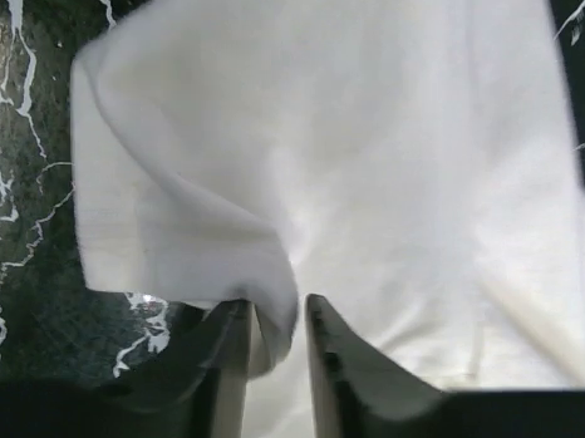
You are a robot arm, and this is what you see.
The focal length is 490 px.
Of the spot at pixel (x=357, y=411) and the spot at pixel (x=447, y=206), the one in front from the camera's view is the spot at pixel (x=357, y=411).
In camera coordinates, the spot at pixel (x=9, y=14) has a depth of 13 centimetres.
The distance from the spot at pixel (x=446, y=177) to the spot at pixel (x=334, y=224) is 5 centimetres.
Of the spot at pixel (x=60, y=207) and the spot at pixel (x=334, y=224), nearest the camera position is the spot at pixel (x=60, y=207).
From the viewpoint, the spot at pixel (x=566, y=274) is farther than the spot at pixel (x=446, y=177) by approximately 3 centimetres.
